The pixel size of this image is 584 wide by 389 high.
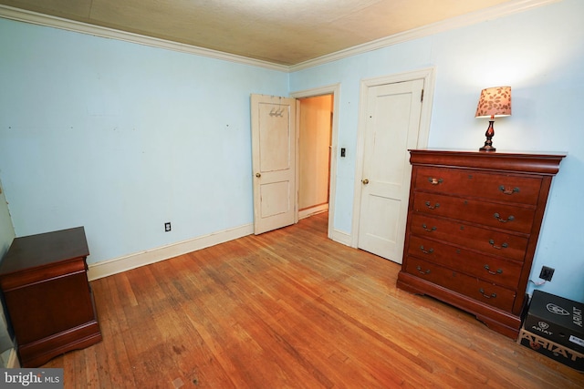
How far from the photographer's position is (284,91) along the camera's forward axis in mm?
3861

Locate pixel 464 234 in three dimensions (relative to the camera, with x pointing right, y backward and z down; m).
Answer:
(1.40, -2.00, 0.33)

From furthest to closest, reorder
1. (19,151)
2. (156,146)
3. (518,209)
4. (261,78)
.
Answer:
(261,78), (156,146), (19,151), (518,209)

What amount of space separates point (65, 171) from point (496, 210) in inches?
146

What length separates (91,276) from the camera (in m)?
2.58

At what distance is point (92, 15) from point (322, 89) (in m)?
2.48

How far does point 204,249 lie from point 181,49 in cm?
244

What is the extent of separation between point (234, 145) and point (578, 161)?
11.0 feet

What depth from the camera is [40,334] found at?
5.34 feet

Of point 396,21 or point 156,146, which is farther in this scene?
point 156,146

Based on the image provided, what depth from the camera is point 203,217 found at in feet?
10.8

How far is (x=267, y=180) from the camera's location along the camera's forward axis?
12.3 ft

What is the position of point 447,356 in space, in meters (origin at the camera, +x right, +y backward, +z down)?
(1.07, -1.70, 1.12)

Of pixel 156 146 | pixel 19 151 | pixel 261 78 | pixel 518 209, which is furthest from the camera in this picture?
pixel 261 78

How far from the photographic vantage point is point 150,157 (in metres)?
2.78

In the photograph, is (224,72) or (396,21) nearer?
(396,21)

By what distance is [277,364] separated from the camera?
1640 millimetres

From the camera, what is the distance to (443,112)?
2.37m

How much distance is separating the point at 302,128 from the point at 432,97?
7.51 feet

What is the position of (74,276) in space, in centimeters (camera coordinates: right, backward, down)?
(-149, -169, 56)

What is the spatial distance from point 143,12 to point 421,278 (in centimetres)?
338

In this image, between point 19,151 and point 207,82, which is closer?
point 19,151

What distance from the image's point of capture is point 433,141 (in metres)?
2.46
